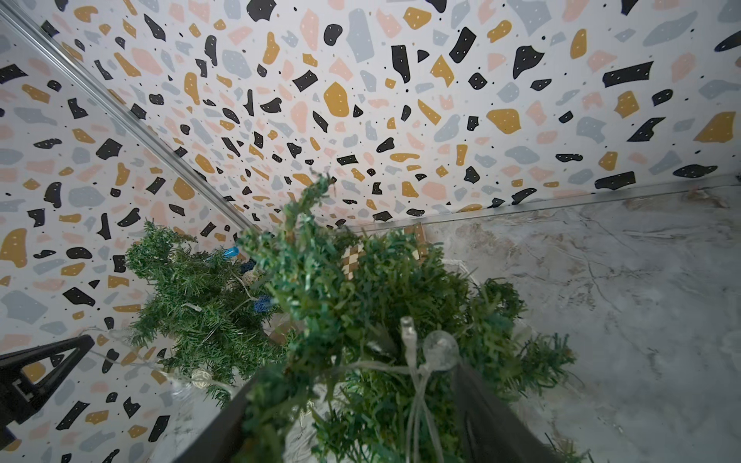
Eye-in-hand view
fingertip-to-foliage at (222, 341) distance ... 0.421 m
